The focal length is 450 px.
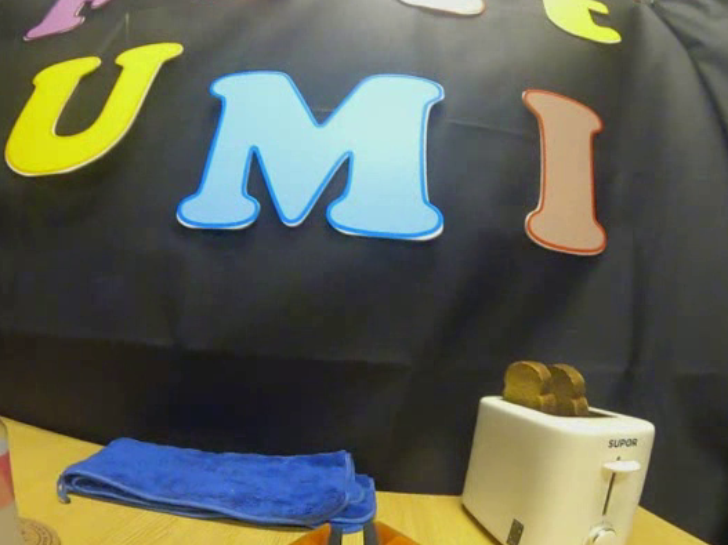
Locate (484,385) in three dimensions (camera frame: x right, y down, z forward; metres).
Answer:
(0.158, 0.163, 0.542)

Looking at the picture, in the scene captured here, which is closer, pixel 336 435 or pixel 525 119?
pixel 336 435

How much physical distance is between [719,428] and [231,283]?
2.455 feet

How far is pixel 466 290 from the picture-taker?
22.27 inches

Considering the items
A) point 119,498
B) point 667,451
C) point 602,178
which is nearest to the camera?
point 119,498

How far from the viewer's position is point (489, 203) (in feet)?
1.959

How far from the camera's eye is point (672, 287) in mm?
580

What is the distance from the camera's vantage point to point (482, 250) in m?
0.580

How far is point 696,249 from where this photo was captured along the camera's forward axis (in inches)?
22.75

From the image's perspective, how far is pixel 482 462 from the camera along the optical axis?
1.429 ft

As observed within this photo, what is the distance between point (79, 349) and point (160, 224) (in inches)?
9.08

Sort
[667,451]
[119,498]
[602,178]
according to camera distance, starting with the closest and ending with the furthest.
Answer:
[119,498] < [667,451] < [602,178]

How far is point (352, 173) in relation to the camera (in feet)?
1.933

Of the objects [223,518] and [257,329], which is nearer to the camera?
[223,518]

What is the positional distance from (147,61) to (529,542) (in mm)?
917

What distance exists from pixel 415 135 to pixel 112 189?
44.2cm

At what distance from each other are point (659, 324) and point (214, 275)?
65.5cm

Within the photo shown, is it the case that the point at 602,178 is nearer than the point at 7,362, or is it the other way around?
the point at 7,362

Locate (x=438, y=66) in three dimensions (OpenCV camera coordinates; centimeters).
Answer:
(12.3, -39.1, 65.3)

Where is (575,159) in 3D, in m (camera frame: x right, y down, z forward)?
(0.336, -0.217, 0.635)

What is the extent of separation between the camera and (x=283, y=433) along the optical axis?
517 mm

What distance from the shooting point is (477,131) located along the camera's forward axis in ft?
2.051

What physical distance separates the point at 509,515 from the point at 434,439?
0.619 feet
